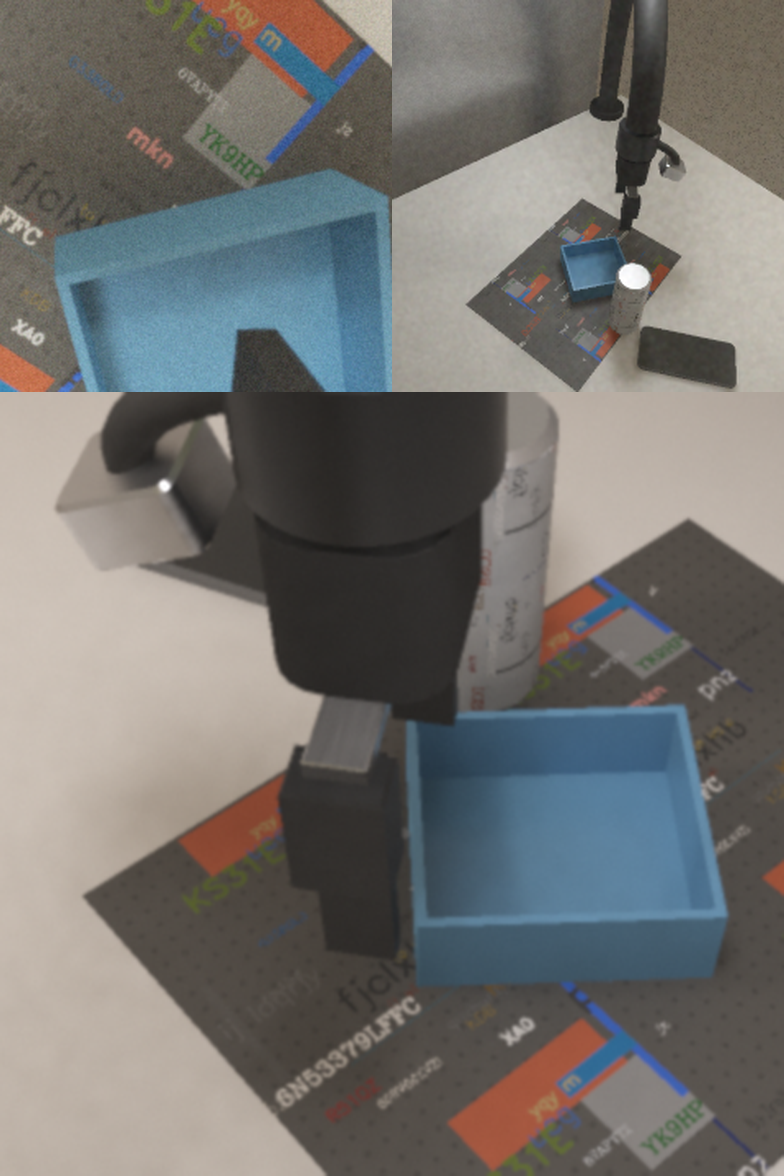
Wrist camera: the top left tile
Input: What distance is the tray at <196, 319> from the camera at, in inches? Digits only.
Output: 8.7
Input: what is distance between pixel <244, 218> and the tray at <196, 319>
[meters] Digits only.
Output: 0.053
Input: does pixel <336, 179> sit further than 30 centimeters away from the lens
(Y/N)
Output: N.
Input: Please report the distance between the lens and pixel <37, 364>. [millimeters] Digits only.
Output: 216
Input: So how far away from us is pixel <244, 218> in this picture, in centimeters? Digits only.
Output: 18.8
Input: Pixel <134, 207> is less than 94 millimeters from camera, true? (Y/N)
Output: N.
